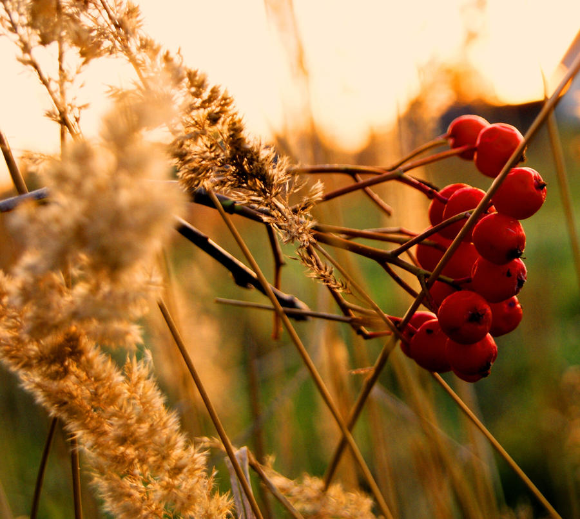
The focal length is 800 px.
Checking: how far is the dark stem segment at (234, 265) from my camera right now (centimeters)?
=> Around 14.7cm
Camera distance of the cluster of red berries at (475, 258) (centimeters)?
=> Around 15.0cm
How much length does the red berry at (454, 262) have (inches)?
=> Around 0.4in
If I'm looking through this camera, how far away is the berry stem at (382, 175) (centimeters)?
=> Around 14.9cm
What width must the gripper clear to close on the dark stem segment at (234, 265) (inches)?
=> Around 0.1in
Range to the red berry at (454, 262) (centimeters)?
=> Around 14.9cm
